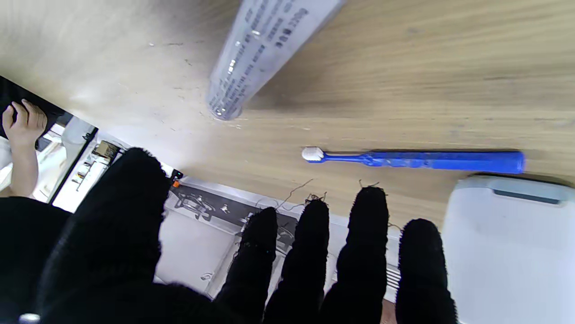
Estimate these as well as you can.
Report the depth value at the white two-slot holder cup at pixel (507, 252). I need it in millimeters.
~169 mm

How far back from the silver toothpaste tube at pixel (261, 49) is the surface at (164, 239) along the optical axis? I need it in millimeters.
~869 mm

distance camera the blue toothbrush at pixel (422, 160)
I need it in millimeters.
~198 mm

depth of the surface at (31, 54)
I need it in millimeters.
~354 mm

